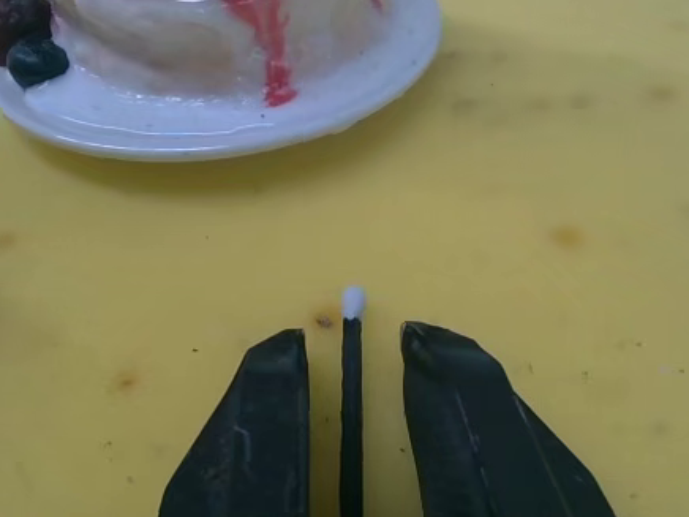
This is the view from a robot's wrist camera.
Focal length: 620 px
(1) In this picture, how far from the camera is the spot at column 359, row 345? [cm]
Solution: Approximately 10.5 cm.
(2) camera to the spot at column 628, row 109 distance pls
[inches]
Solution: Approximately 6.3 in.
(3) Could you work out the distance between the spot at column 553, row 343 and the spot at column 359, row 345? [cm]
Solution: Approximately 3.5 cm.
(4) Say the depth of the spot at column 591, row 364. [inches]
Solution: Approximately 4.2 in.
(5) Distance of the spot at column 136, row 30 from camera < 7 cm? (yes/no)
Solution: No.
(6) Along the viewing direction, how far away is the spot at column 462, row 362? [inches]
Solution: Approximately 3.4 in.
